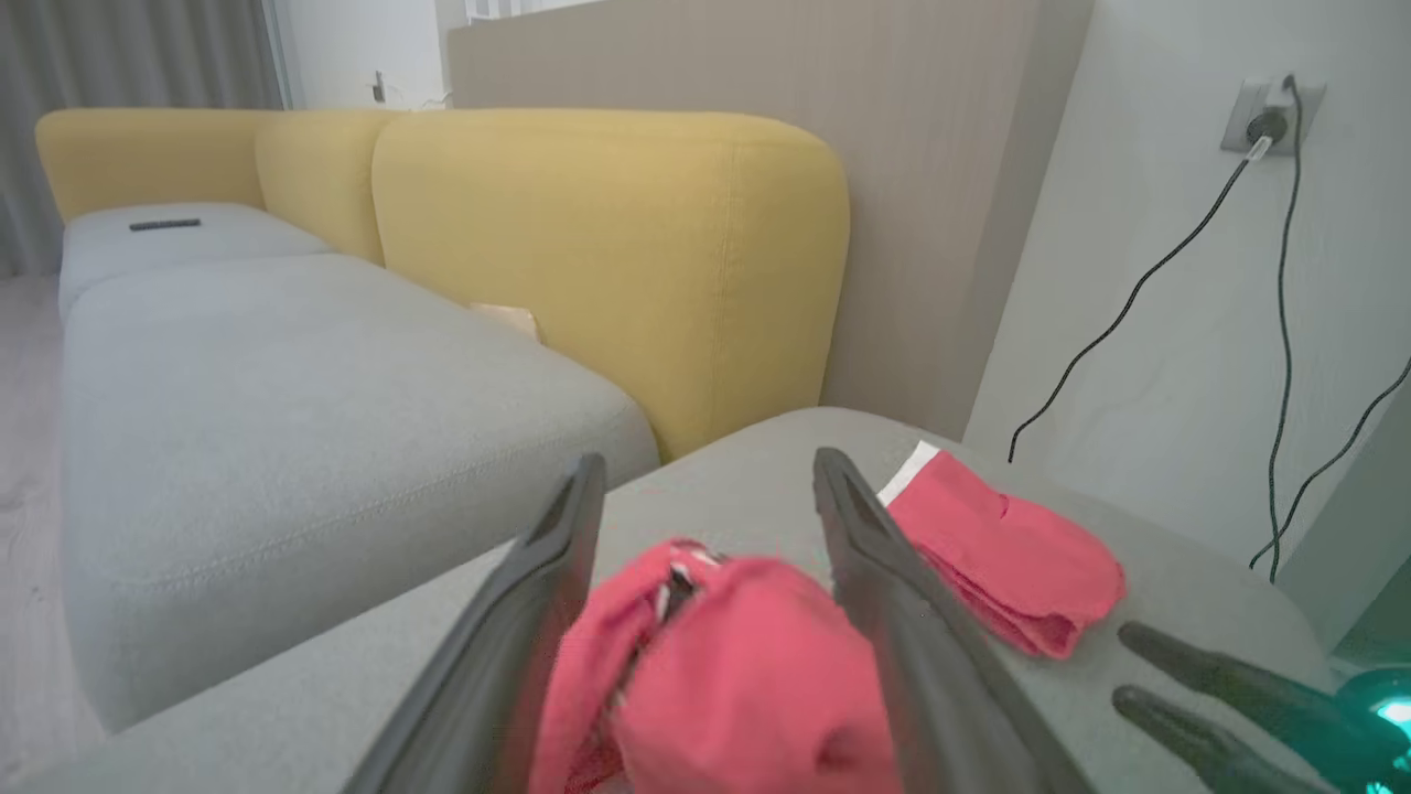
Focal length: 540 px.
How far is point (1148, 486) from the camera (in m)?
0.868
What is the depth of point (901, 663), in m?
0.067
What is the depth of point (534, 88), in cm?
125.6
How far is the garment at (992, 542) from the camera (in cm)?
35.0
